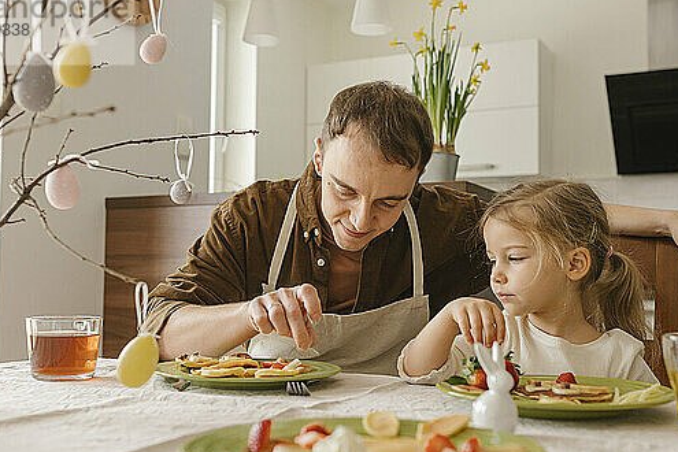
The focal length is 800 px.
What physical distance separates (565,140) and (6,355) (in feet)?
11.1

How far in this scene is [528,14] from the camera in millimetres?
4726

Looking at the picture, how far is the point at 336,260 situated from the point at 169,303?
38 centimetres

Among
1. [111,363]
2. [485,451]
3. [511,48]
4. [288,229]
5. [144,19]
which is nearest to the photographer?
[485,451]

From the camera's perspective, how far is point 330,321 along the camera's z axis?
59.1 inches

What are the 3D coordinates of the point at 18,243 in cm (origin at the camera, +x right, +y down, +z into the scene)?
(-88, 5, 217)

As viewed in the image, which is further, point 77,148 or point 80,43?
point 77,148

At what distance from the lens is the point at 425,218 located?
5.49 feet

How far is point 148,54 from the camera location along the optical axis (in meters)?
0.87

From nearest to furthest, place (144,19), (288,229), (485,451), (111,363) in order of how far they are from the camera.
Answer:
(485,451) < (111,363) < (288,229) < (144,19)

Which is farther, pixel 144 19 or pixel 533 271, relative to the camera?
pixel 144 19

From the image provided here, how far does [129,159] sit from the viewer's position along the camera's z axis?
2.58 m

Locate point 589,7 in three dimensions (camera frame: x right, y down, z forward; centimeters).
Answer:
(144, -125, 459)

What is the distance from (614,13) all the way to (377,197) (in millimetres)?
3681

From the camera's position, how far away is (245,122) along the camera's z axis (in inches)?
176

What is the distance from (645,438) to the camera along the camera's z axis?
2.48 feet

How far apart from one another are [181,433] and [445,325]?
1.68ft

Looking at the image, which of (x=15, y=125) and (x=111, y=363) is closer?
(x=111, y=363)

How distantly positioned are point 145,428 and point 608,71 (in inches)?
167

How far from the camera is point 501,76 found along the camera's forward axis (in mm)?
4407

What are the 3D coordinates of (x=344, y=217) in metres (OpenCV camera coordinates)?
(0.01, -0.02, 1.44)

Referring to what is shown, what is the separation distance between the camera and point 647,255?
151 cm

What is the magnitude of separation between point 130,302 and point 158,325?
3.83 feet
